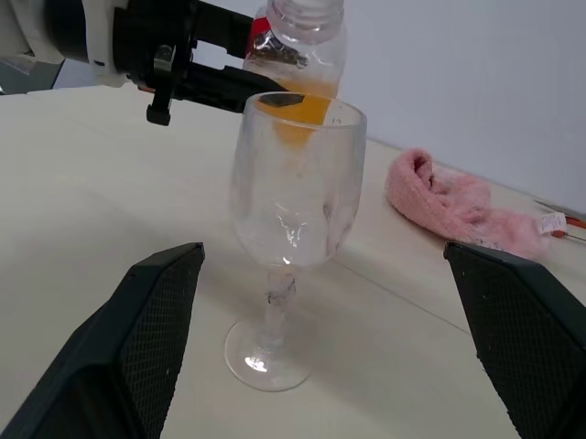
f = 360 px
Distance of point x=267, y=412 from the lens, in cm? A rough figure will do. 22
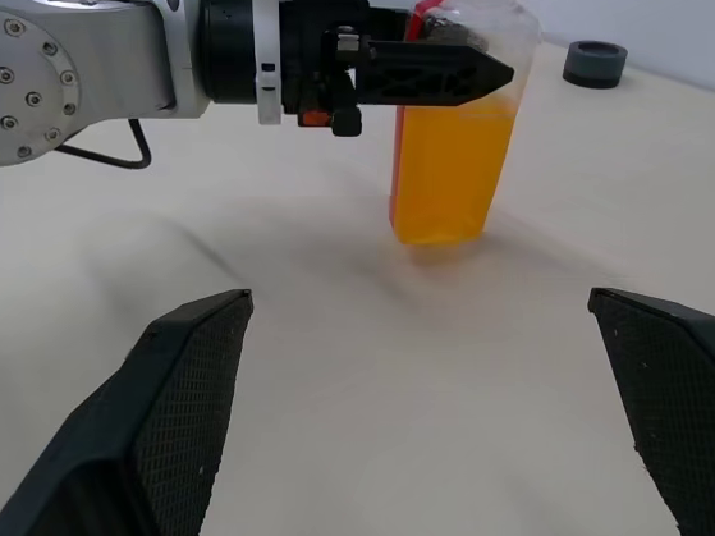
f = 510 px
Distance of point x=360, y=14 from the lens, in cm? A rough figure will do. 21
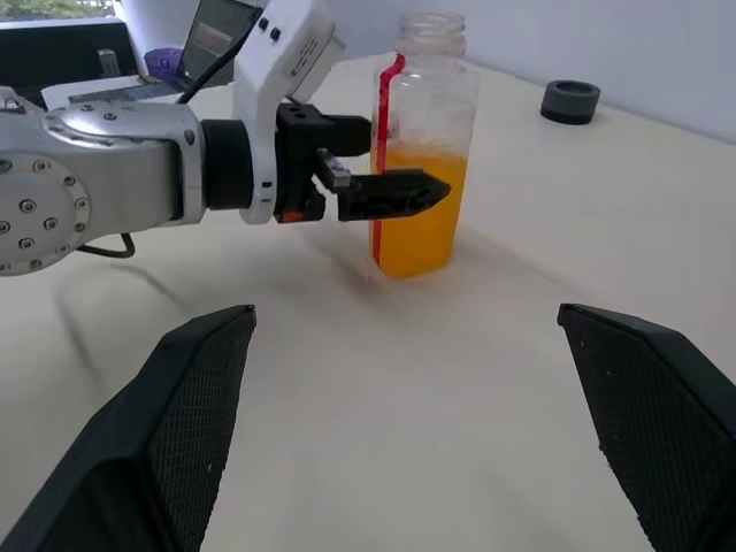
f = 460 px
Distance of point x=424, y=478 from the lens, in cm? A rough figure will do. 20
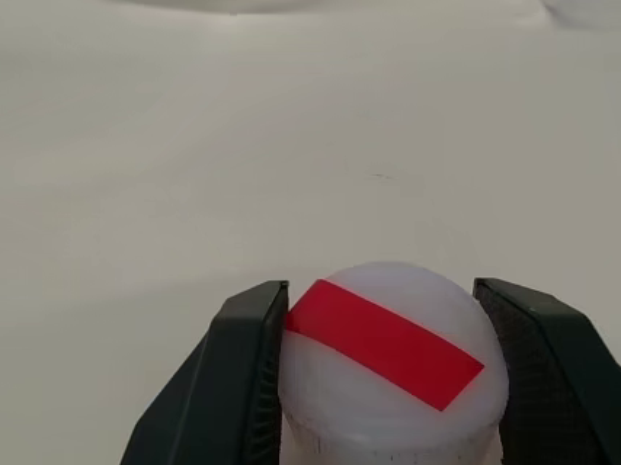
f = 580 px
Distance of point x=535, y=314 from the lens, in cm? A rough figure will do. 8
